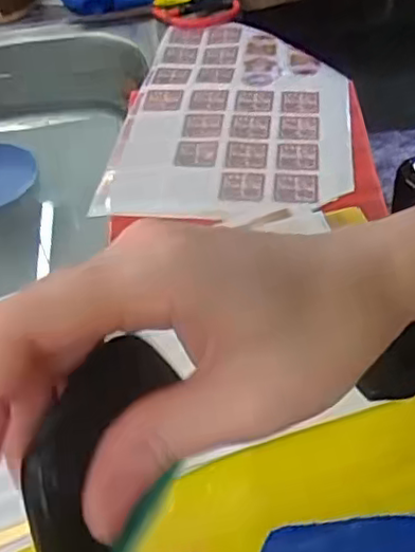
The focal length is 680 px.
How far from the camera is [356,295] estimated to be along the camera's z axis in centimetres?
21.2

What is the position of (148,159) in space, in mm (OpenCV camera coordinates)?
(-50, -101, 576)

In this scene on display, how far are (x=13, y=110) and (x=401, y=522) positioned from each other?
705mm

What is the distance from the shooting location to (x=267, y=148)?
578mm

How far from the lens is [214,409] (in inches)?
7.97

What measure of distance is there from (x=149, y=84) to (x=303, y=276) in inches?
20.26

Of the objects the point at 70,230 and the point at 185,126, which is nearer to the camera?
the point at 185,126

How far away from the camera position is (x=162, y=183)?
55.4cm

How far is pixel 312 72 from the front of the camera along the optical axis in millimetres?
668

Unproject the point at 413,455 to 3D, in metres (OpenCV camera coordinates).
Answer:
(0.113, 0.098, 0.376)

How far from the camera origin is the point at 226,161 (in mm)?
575

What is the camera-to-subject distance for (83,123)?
808 millimetres

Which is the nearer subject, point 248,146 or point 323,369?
point 323,369

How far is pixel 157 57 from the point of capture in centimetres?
72.2

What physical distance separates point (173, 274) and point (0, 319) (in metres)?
0.047

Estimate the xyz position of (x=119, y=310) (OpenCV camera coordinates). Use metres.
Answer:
(-0.024, 0.009, 0.187)

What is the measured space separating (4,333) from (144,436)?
0.051 metres

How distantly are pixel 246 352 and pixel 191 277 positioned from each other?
0.028 m

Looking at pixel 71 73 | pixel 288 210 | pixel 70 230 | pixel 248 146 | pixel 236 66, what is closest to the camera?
pixel 288 210

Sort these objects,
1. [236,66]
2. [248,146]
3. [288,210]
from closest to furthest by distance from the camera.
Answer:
1. [288,210]
2. [248,146]
3. [236,66]

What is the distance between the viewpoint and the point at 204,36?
751mm

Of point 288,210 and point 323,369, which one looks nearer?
point 323,369

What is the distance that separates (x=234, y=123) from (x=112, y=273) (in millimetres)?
447
